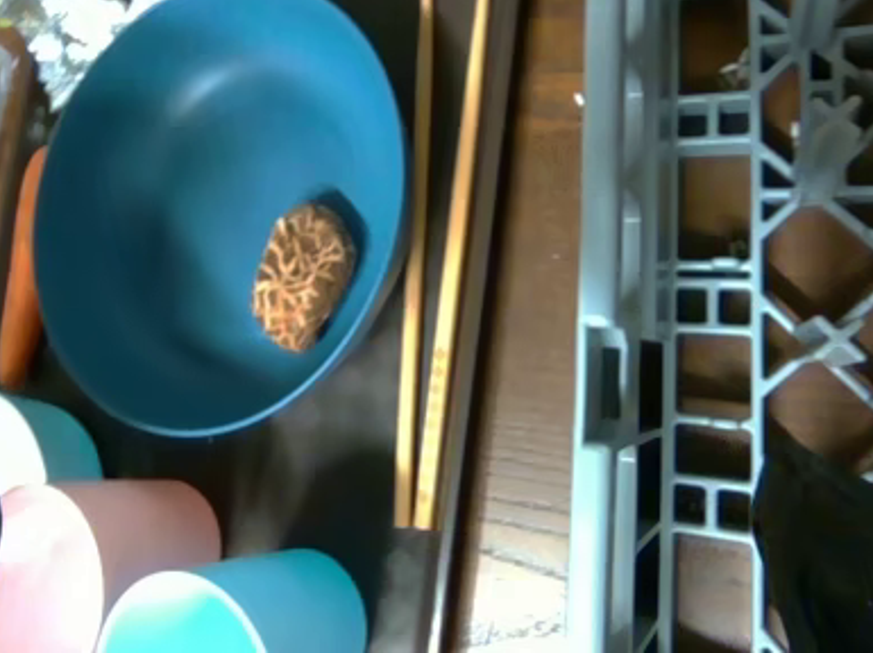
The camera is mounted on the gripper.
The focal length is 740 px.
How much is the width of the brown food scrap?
My estimate is 3.9 centimeters.
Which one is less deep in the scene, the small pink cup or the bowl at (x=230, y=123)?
The small pink cup, it seems.
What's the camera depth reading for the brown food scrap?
Maybe 31.6 centimeters.
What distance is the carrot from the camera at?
It's roughly 40.5 centimeters from the lens.
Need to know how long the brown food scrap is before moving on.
Looks like 6.0 centimeters.
